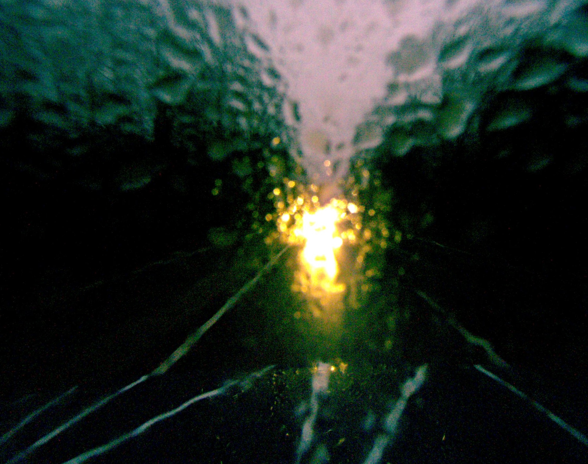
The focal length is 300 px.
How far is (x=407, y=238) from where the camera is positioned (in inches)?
613

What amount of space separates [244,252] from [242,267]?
344cm

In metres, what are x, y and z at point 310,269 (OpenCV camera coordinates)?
(0.47, 1.06, 8.50)

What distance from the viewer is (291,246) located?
1417cm

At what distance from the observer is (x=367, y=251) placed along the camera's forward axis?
10.8m

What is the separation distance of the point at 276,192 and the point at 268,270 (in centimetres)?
5026

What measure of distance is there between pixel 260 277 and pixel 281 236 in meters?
12.9

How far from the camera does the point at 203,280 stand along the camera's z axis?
8.28 metres

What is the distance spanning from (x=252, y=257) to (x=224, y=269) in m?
2.30

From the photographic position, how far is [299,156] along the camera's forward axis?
3915 cm

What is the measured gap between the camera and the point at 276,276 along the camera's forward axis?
25.7 ft

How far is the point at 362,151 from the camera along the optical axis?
73.9m

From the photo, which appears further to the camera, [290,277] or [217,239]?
[217,239]

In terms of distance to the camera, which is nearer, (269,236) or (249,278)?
(249,278)

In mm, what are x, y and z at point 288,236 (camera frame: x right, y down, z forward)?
(-367, 298, 20205)

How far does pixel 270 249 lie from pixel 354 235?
18.9 feet

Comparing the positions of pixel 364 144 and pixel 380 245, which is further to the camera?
pixel 364 144

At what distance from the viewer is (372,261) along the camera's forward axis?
29.2 feet

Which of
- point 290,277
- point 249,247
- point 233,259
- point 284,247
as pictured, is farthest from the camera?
point 249,247

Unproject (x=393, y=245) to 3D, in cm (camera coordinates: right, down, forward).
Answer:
(429, 59, 1265)

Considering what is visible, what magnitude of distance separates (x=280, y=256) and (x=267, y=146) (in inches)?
1275

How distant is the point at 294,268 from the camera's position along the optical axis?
28.5 ft

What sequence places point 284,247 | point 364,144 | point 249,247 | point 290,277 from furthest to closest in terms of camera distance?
point 364,144 > point 249,247 > point 284,247 > point 290,277
